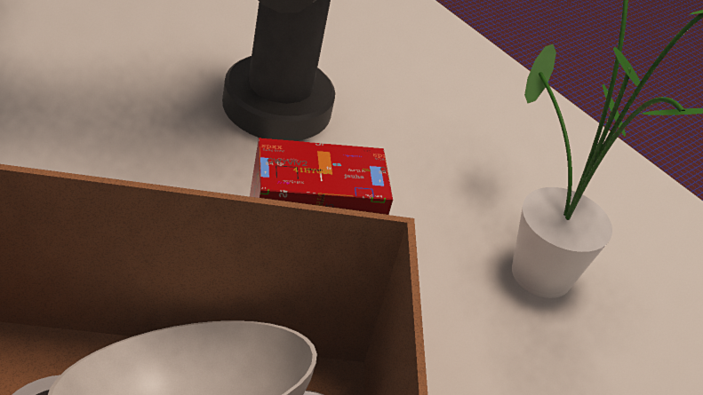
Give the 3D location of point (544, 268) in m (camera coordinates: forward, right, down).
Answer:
(0.908, 0.178, 0.066)

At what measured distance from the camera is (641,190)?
109.2cm

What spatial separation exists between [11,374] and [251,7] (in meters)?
0.604

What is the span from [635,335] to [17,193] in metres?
0.567

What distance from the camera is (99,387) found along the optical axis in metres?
0.725

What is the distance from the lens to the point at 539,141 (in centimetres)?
112.4

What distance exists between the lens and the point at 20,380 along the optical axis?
30.02 inches

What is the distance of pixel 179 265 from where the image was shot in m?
0.757

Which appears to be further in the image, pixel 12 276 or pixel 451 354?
pixel 451 354

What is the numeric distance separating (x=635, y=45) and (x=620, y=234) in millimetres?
1751

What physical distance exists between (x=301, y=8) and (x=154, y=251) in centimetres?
30.2

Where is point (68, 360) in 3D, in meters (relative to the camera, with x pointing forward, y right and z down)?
(0.784, -0.225, 0.130)

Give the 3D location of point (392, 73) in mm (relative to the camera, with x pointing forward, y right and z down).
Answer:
(1171, 48, -148)

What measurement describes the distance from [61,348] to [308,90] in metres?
0.389

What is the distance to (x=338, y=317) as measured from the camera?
79.8 cm

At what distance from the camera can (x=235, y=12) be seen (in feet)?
3.953

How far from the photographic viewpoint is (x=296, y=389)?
64.1 centimetres

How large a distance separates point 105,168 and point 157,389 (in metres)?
0.288

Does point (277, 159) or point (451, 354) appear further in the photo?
point (451, 354)

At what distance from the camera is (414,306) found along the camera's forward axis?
2.187ft
